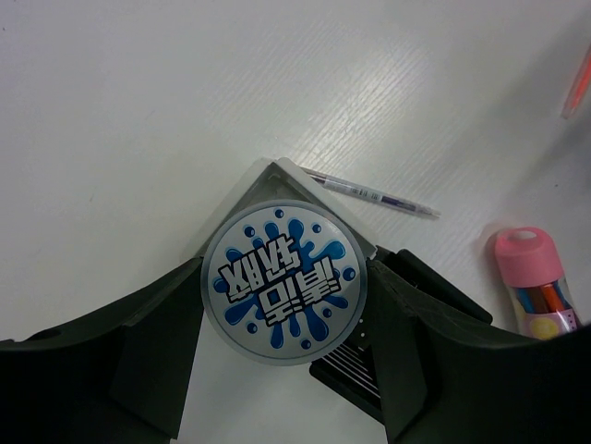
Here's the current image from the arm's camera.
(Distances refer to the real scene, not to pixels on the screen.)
From the spot at (x=418, y=192) to the spot at (x=152, y=68) it is 23.4 cm.
From the spot at (x=257, y=19) to the spot at (x=370, y=40) it is 9.1 cm.
From the spot at (x=139, y=373) to the spot at (x=174, y=215) it is 21.5 cm.
Looking through the camera, the spot at (x=418, y=192) is about 30.0 cm away.
From the lens, the spot at (x=174, y=215) is about 28.8 cm away.
Comparing the spot at (x=139, y=373) with the spot at (x=370, y=40), the nearer to the camera is the spot at (x=139, y=373).
